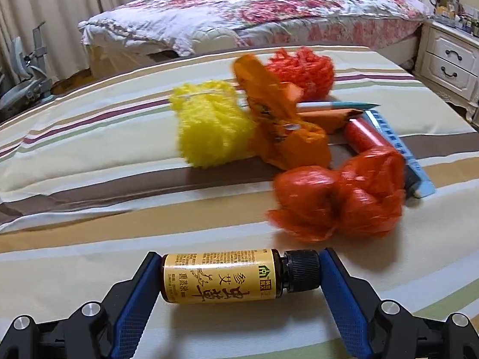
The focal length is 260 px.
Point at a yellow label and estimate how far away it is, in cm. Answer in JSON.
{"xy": [225, 275], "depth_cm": 10.7}
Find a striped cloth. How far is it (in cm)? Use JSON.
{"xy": [56, 207], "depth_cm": 18.0}
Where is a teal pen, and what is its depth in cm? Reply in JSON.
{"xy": [306, 106], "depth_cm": 21.6}
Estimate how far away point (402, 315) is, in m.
0.065
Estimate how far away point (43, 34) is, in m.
1.653
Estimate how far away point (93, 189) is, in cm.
19.0
